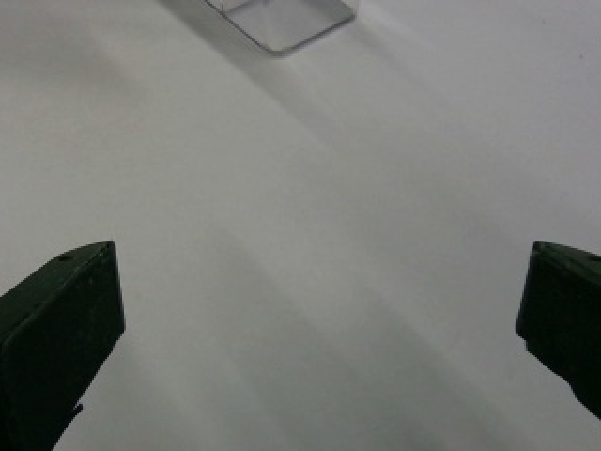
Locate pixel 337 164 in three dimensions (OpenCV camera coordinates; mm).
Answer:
(15, -25, 168)

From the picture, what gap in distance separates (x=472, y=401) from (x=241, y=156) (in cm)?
11.9

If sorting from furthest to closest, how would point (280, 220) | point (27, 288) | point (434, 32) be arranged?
point (434, 32)
point (280, 220)
point (27, 288)

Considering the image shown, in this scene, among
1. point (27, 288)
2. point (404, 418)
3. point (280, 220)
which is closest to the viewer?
point (27, 288)

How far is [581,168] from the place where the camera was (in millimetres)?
175

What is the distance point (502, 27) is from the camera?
22.0 cm

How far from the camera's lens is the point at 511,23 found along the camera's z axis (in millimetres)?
222

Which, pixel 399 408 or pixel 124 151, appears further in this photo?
pixel 124 151

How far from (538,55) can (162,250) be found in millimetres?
205

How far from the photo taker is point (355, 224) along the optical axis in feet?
0.507

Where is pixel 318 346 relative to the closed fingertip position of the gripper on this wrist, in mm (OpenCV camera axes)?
(2, 32, 18)

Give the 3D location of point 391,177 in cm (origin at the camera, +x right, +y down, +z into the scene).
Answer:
(3.6, -1.9, 16.7)

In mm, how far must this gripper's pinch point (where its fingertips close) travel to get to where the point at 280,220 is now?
43

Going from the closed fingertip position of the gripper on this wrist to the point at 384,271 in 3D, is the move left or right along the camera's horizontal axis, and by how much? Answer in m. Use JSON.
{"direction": "right", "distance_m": 0.026}

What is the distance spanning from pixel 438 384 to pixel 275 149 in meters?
0.105

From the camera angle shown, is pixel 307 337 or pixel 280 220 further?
pixel 280 220

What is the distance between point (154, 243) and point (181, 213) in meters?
0.015

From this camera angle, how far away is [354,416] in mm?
122

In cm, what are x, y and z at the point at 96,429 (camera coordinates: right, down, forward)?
(-5.9, 5.9, 11.4)

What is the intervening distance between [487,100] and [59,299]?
192mm

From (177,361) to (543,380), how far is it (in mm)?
115

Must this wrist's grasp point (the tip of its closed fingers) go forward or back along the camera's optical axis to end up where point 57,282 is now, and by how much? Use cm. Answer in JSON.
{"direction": "back", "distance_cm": 4.4}

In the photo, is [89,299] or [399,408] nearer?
[89,299]

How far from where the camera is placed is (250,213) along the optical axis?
0.505 feet

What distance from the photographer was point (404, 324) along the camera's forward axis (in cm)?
13.7

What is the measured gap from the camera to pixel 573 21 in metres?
0.226

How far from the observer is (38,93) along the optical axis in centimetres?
17.8
